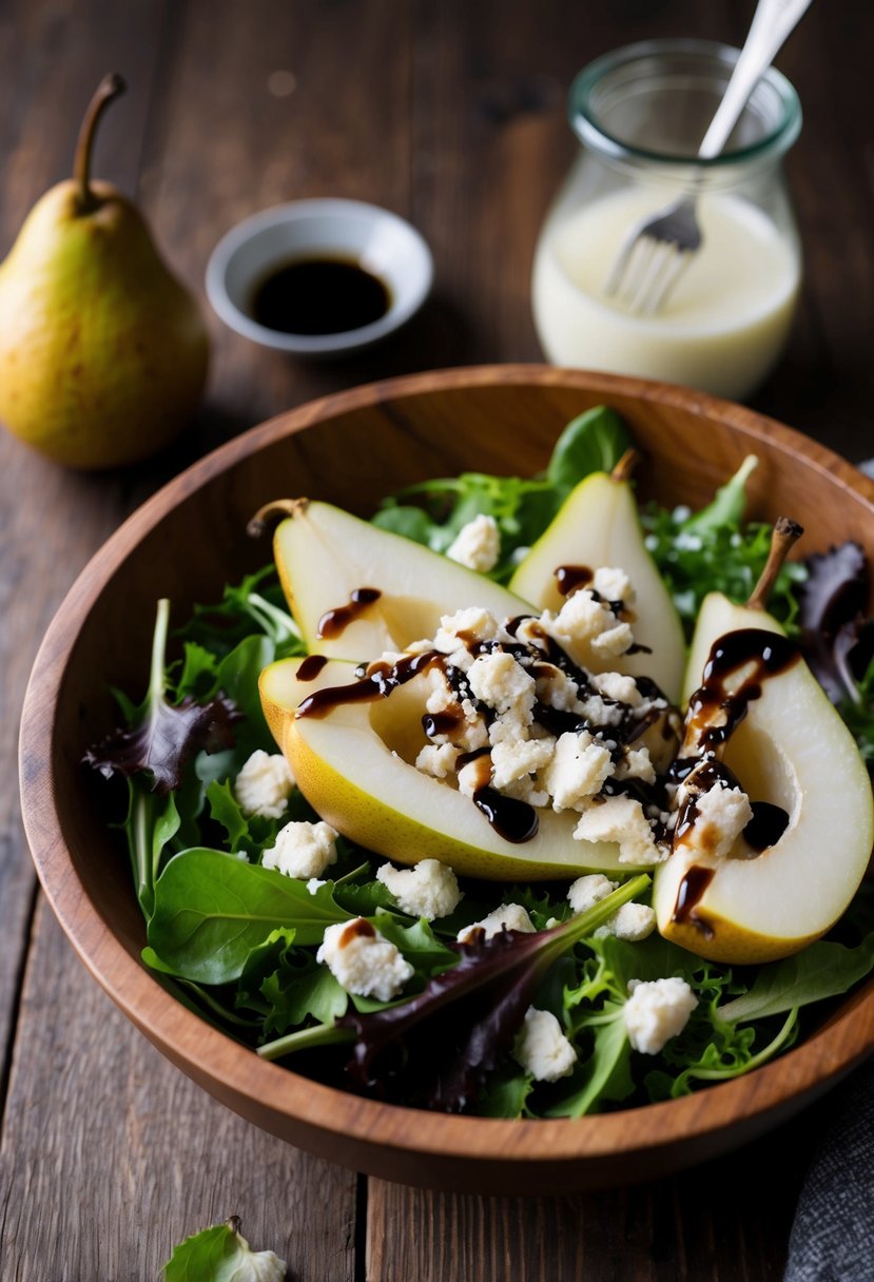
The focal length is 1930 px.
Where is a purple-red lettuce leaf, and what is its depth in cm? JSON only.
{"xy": [464, 1012], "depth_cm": 39.3}
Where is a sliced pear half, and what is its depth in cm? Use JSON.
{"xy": [776, 776], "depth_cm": 42.7}
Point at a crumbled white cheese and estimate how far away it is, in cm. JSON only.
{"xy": [364, 960], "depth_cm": 39.3}
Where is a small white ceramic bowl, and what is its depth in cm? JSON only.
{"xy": [309, 243], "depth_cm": 65.9}
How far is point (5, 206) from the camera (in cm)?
69.1
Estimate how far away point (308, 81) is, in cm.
74.2
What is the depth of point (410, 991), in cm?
39.9
